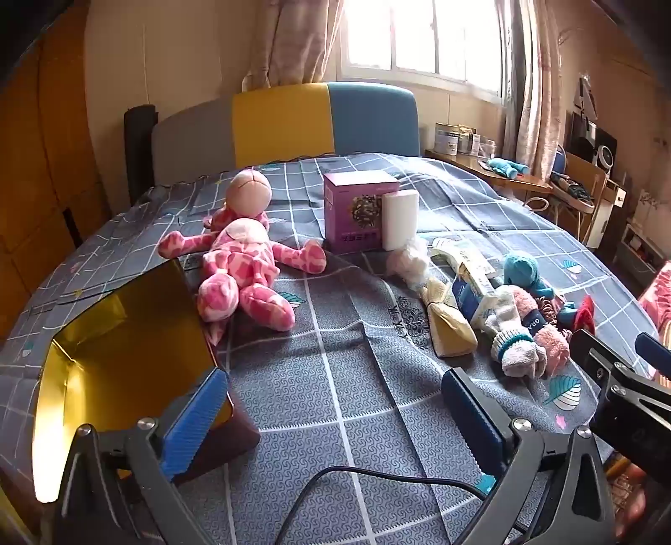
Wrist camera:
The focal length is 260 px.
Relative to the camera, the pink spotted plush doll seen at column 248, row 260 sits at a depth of 28 cm.
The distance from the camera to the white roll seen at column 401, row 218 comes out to 37 cm.
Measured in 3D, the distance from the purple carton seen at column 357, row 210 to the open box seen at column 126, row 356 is 39 cm.
